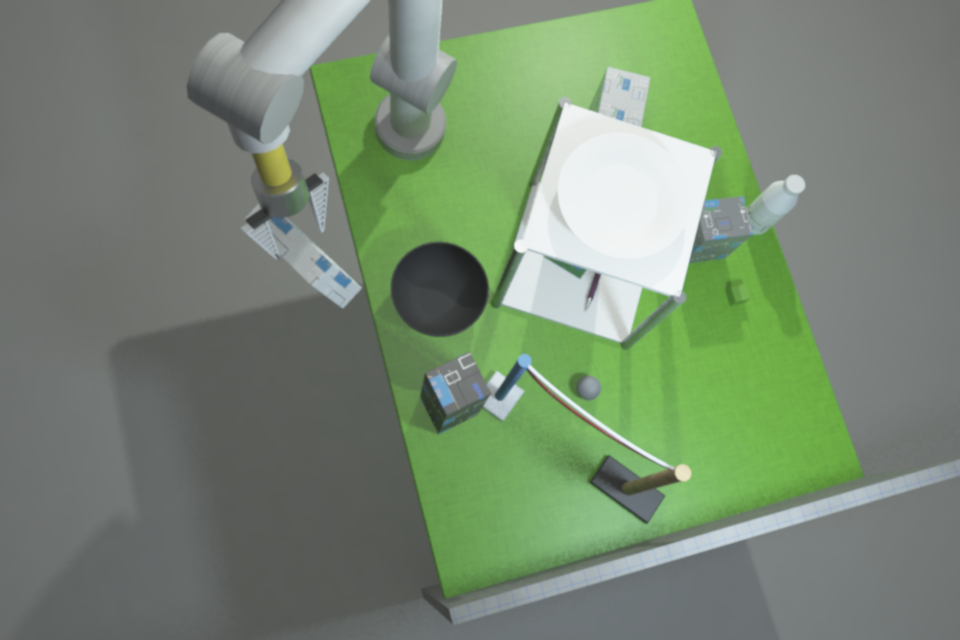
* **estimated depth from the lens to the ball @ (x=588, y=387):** 1.43 m.
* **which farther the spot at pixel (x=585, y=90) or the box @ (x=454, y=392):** The spot at pixel (x=585, y=90).
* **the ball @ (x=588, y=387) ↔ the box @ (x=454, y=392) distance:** 0.27 m.
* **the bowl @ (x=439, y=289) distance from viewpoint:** 1.48 m.
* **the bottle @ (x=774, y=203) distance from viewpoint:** 1.46 m.
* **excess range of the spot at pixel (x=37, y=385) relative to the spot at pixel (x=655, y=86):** 0.37 m.
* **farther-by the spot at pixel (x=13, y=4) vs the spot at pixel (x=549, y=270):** 0.70 m.
